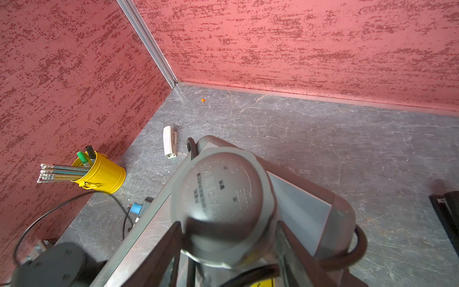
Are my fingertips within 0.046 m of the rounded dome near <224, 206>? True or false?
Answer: True
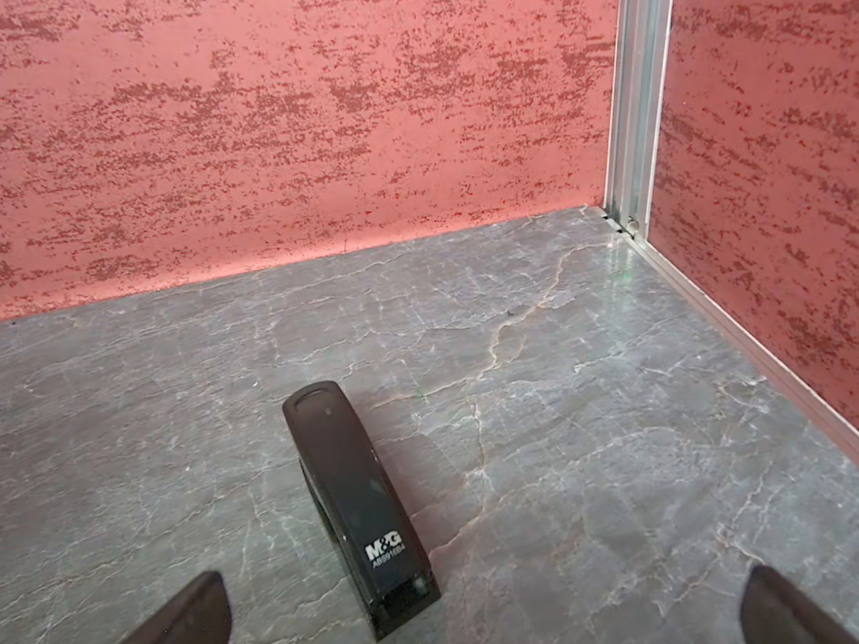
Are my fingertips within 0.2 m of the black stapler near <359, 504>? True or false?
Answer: True
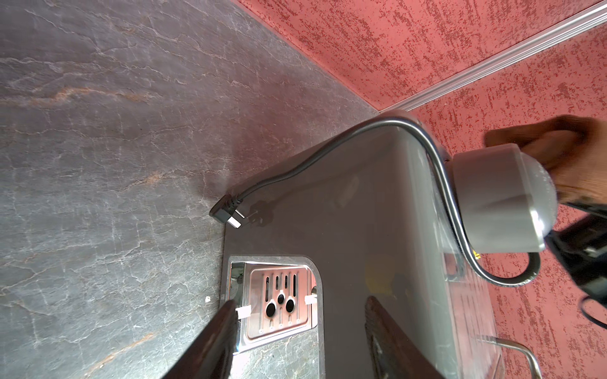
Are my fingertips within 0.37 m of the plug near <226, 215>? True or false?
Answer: True
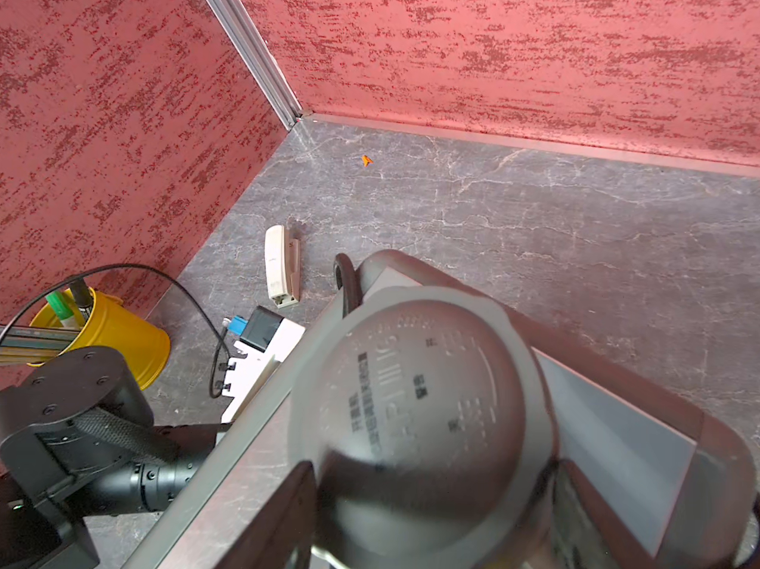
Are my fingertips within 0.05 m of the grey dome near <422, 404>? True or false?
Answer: True
